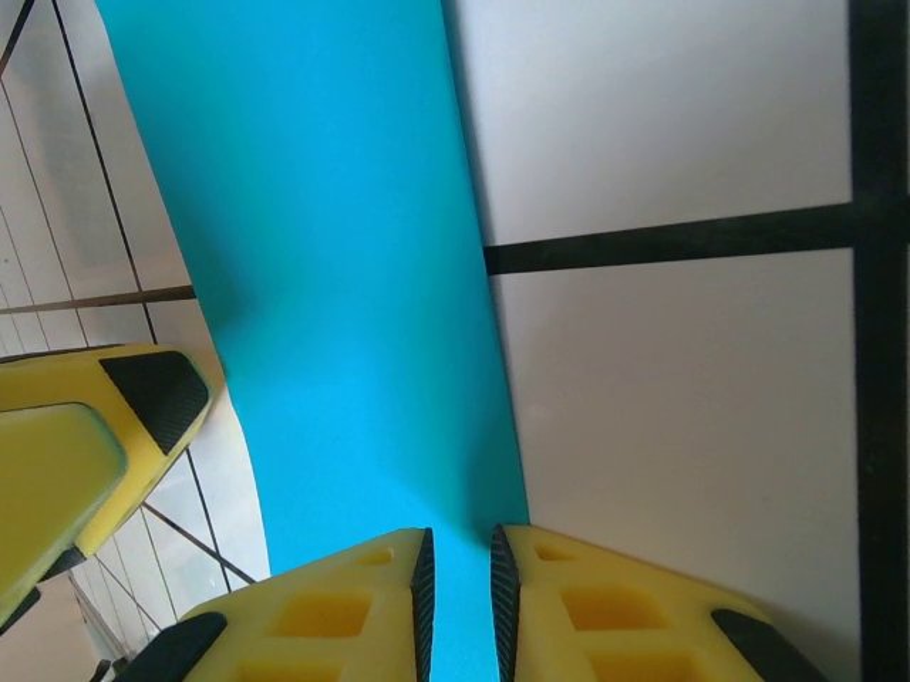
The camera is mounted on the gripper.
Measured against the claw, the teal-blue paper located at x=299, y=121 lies left.
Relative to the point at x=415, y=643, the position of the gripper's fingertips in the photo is higher.
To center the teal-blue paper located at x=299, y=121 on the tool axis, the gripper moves 1.2in left and 2.5in up.
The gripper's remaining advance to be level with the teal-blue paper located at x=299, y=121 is 1.5in.
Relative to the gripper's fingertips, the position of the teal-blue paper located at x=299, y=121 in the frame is higher.
